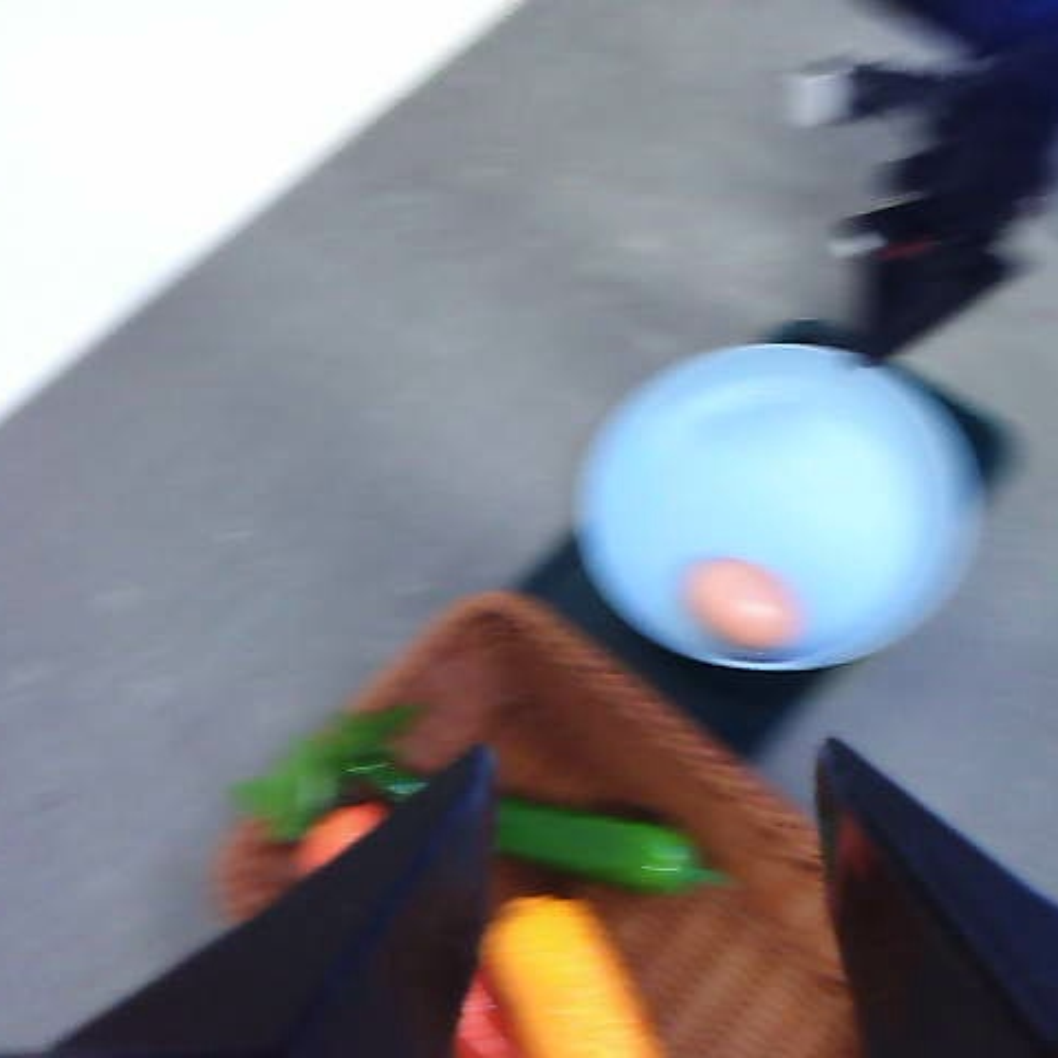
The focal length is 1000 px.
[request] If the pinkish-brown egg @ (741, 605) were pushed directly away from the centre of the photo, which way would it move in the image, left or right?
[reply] right
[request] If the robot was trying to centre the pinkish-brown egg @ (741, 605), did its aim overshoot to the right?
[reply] no
